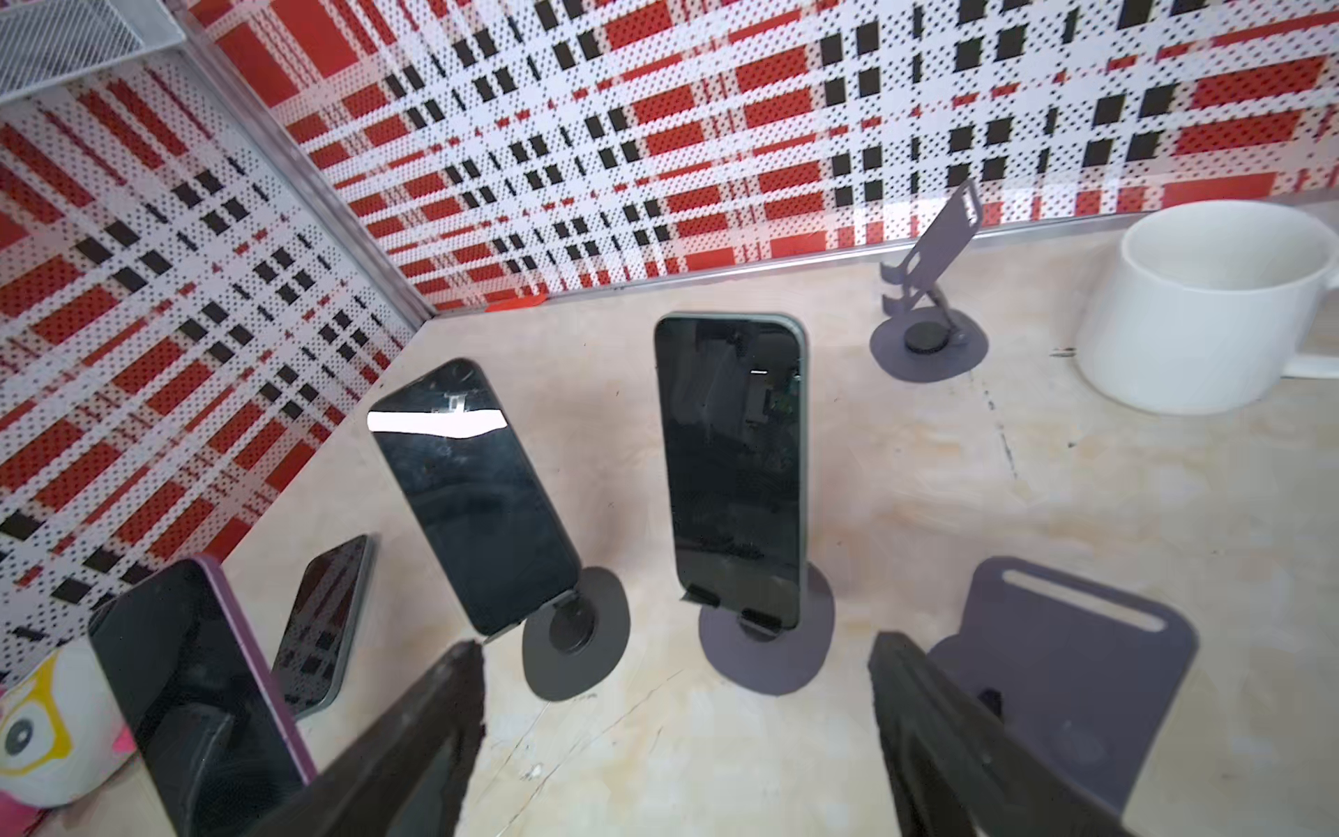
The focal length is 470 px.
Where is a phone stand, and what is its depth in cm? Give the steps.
Pixel: (764, 660)
Opposite edges: (711, 664), (834, 614)
Apparent size = sqrt((834 - 711)^2 + (664 - 614)^2) = 133 px
True size: about 8.0 cm
Distance = focal length * true size / apparent size = 470 * 8.0 / 133 = 28.3 cm
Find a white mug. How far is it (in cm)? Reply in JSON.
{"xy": [1201, 309], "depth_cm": 24.2}
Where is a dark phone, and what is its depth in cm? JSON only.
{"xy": [318, 635], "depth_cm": 40.2}
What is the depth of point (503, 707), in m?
0.316
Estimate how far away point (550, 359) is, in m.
0.568
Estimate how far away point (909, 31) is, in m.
0.402
